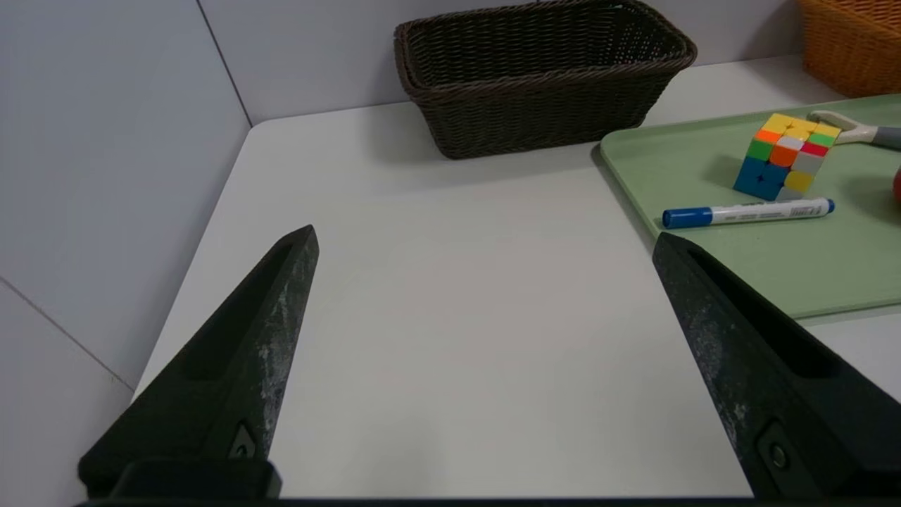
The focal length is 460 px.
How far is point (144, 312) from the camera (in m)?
0.39
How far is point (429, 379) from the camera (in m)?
0.32
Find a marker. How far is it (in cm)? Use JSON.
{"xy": [748, 213], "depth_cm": 38.9}
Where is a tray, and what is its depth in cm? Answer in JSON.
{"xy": [830, 274], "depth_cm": 35.3}
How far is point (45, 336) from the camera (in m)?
0.29
